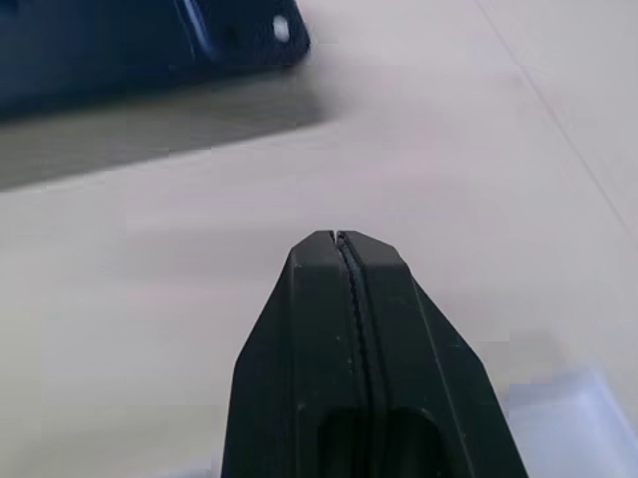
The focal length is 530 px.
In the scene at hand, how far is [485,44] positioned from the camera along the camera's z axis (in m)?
0.289

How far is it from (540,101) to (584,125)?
0.025 m

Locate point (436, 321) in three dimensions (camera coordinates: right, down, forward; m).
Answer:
(0.016, 0.011, 0.072)

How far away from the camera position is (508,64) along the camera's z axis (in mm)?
285

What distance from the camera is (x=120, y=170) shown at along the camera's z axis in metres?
0.178

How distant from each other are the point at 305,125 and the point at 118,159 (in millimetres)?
76

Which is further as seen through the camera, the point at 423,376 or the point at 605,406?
the point at 605,406

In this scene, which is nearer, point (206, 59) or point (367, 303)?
point (367, 303)

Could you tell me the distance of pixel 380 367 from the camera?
0.064 m

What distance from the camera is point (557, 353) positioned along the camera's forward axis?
0.625 ft

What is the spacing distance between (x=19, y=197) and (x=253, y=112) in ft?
0.305

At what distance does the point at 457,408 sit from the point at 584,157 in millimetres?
235

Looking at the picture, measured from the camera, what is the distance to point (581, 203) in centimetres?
24.0

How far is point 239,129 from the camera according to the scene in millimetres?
203

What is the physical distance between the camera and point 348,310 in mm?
70

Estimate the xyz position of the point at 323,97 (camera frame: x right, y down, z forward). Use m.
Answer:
(0.002, -0.062, 0.227)

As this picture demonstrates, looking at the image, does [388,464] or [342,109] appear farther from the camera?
[342,109]

